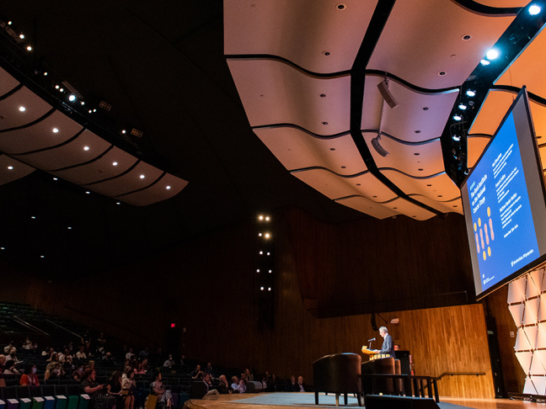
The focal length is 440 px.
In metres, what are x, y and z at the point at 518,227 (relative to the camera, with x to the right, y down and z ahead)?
(2.24, 0.21, 4.15)

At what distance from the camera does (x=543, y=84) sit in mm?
6012

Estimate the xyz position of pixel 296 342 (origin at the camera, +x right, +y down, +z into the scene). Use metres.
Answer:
(0.71, 4.28, 13.65)

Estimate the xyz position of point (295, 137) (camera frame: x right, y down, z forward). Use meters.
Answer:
(0.40, -1.20, 7.93)

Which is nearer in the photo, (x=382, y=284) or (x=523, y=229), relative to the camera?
(x=523, y=229)

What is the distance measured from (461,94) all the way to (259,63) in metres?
3.07

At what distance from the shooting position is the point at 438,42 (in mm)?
5304

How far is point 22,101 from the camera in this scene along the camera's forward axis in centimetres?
884

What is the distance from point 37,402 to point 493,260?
19.9 feet

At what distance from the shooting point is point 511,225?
4331 mm

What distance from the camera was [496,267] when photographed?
190 inches

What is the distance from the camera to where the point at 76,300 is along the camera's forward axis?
20263 mm

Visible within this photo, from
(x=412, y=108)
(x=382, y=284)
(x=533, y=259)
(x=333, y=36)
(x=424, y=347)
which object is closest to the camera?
(x=533, y=259)

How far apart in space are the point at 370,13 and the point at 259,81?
1.92 meters

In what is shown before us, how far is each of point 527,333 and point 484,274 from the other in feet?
12.1

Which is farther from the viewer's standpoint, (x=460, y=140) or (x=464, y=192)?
(x=460, y=140)

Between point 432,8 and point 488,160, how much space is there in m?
1.80

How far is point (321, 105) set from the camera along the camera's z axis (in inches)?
269

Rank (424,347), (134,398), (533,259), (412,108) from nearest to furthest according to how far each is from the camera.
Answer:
(533,259) < (412,108) < (134,398) < (424,347)

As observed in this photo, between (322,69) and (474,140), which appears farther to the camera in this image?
(474,140)

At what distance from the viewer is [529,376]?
25.9 feet

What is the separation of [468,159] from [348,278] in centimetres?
684

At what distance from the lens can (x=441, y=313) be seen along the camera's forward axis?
1112cm
